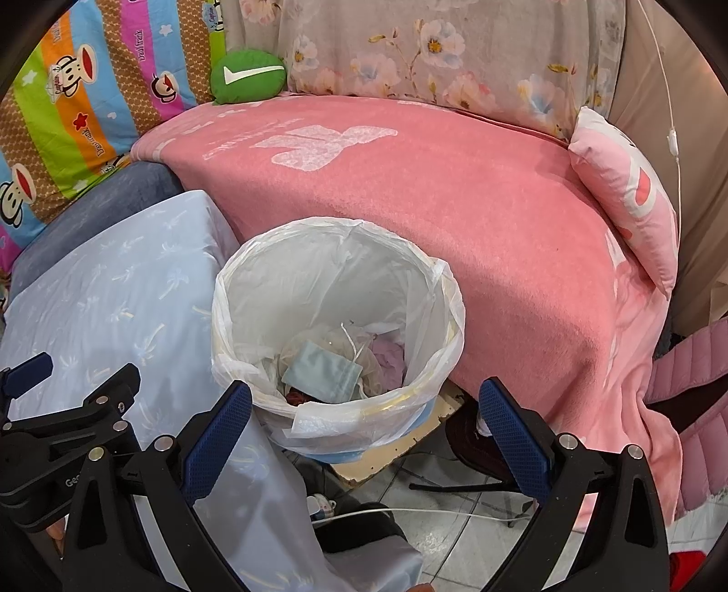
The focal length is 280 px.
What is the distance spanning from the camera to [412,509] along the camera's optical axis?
0.737 metres

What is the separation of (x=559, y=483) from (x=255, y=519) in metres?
0.200

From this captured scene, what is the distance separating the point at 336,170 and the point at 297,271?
0.167 metres

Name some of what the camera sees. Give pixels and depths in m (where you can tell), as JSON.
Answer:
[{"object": "light blue face mask", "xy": [323, 370], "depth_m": 0.375}, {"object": "white plastic bag", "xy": [336, 254], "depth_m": 0.372}, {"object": "pink pillow", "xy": [623, 191]}, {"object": "purple scrap", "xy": [389, 364], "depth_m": 0.378}, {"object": "pink blanket", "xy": [455, 191], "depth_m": 0.362}]

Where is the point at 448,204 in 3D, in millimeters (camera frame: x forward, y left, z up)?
(339, -107, 132)

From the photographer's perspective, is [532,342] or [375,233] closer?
[532,342]

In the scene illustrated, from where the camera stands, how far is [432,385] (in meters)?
0.211

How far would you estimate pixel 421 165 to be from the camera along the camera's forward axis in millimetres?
414

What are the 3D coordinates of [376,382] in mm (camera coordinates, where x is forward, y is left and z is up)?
(371, -14, -103)

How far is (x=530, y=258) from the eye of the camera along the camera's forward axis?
0.925ft

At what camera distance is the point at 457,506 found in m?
0.722

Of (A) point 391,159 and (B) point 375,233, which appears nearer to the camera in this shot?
(B) point 375,233

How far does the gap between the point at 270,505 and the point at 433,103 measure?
1.054 metres

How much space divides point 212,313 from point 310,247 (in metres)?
0.160

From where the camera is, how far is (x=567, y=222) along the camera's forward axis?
1.094 feet

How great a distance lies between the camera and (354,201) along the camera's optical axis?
0.341 meters

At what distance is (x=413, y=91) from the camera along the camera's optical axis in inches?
29.26

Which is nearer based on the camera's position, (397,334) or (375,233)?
(375,233)
